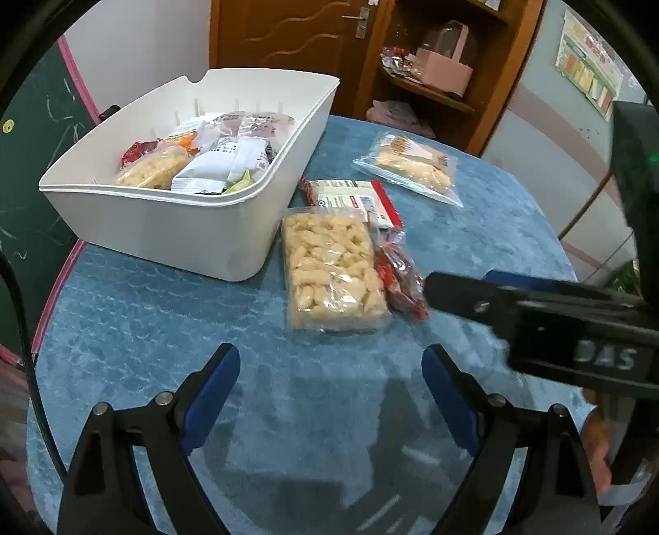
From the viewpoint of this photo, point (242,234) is 12.8 cm away.
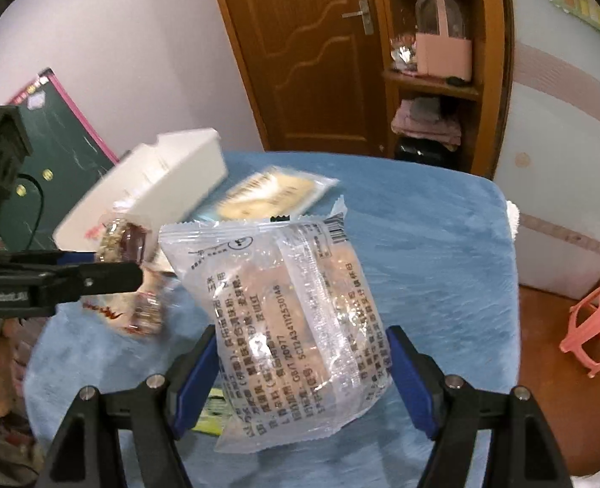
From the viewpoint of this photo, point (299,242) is 11.1 cm away.
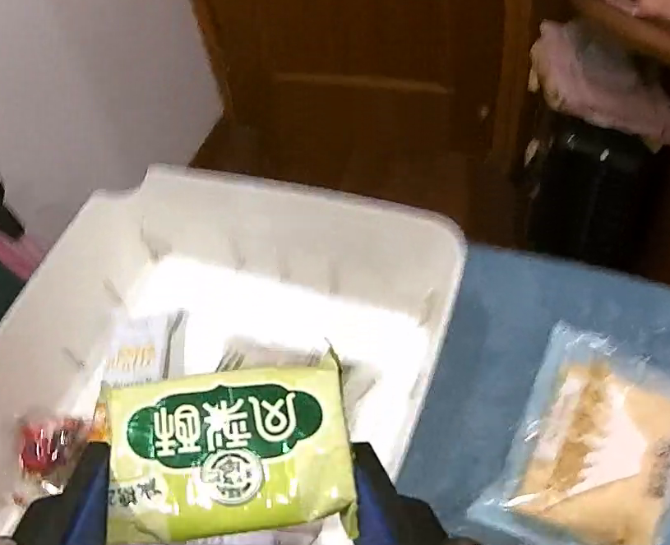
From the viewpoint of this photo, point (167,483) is 9.7 cm away.
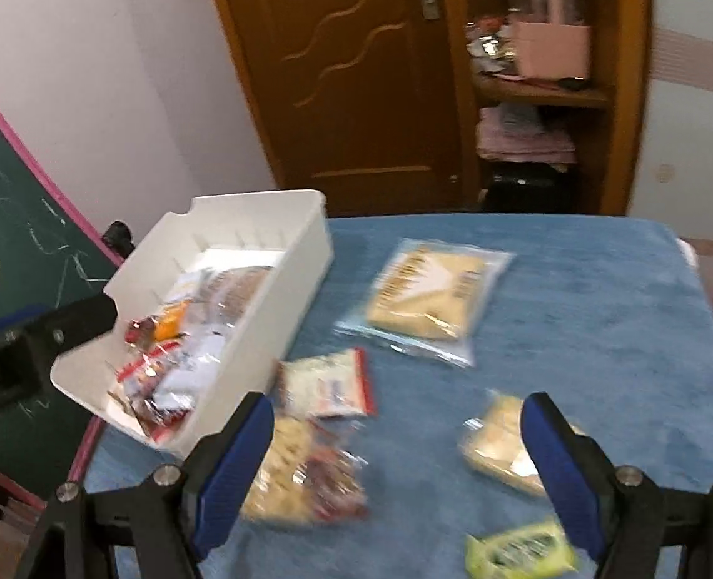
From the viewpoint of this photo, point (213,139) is 128.1 cm away.
